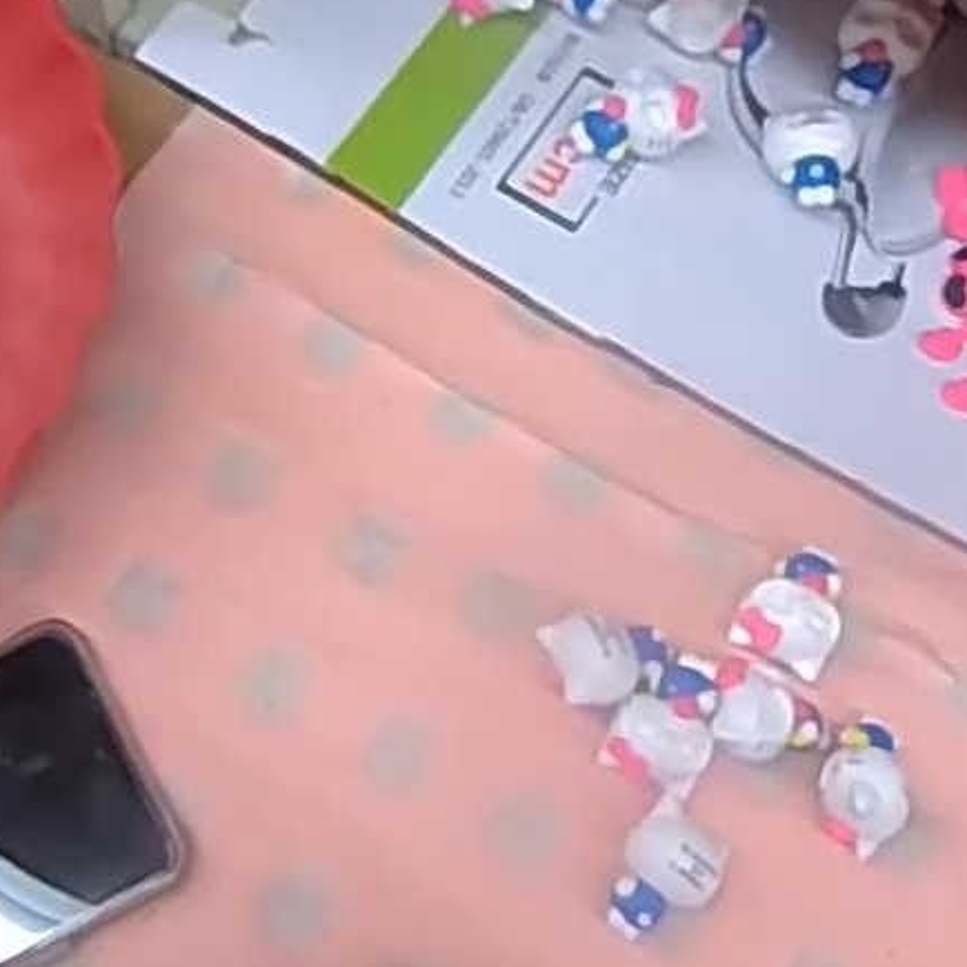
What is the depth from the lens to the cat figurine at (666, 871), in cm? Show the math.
Edge pixels: (705, 829), (617, 931)
True span parallel to the image plane ≈ 3.3 cm
Span in the image = √((705 − 617)² + (931 − 829)²) = 135 px
Focal length ≈ 1510 px
Depth = focal length × true span ÷ span in the image = 1510 × 3.3 ÷ 135 = 36.9 cm
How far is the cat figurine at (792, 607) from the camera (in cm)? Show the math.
Edge pixels: (823, 551), (766, 663)
True span parallel to the image plane ≈ 3.4 cm
Span in the image = √((823 − 766)² + (663 − 551)²) = 126 px
Depth = focal length × true span ÷ span in the image = 1510 × 3.4 ÷ 126 = 40.7 cm
